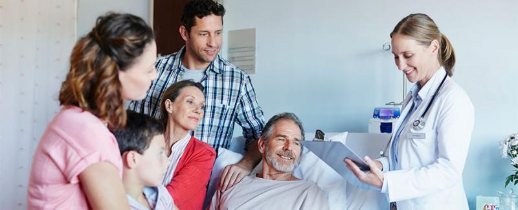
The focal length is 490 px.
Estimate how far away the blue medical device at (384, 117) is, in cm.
312.5
